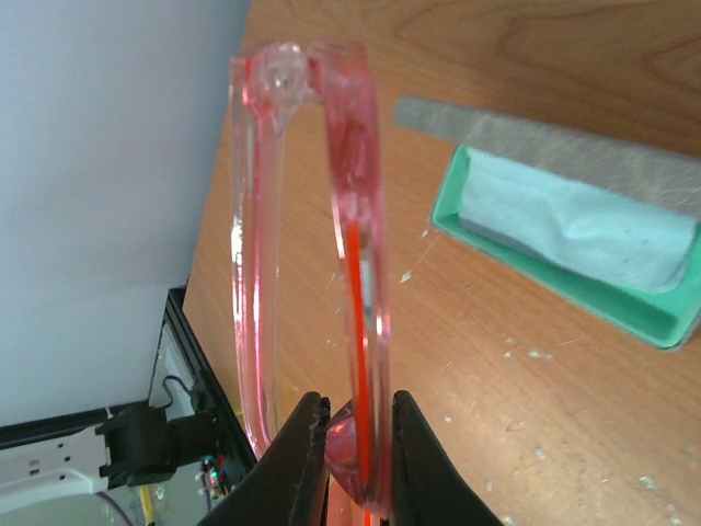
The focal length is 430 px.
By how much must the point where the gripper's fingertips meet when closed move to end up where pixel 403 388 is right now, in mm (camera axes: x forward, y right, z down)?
(244, 41, 69)

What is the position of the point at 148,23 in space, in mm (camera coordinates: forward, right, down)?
(573, -273, -321)

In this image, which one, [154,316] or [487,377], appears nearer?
[487,377]

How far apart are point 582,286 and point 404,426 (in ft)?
0.639

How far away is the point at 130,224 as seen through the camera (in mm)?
695

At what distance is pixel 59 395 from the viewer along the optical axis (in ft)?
2.581

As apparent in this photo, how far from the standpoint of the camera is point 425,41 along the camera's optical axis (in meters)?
0.327

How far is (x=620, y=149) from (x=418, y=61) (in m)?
0.220

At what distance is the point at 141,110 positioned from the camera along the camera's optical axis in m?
0.620

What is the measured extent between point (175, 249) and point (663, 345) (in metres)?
0.727

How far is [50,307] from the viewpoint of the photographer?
69.4cm

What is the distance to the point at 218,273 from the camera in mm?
625

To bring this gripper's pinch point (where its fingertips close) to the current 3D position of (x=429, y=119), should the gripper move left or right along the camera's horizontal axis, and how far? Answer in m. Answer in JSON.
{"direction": "right", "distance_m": 0.039}

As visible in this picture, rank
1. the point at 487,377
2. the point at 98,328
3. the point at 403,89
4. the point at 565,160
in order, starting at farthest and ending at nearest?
the point at 98,328 > the point at 403,89 > the point at 487,377 > the point at 565,160

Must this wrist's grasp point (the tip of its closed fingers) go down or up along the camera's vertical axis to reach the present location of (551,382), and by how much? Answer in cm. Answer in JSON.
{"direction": "down", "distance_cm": 3.9}

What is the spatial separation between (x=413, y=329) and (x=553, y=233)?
13.1cm

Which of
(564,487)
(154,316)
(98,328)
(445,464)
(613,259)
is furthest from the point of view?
(154,316)

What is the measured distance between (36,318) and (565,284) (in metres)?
0.782

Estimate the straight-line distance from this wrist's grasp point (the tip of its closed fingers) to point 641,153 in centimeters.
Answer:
12.9

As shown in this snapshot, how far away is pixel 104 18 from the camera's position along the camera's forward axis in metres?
0.545

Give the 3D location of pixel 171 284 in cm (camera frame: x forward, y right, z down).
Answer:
(79.2, -33.1, 4.3)

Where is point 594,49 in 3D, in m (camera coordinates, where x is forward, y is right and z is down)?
(0.233, 0.134, -0.116)

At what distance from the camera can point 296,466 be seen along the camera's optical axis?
61mm

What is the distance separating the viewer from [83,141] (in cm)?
60.1

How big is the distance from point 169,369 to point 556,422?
0.720 m

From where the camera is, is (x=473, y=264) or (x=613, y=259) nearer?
(x=613, y=259)

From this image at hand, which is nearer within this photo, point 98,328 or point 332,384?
point 332,384
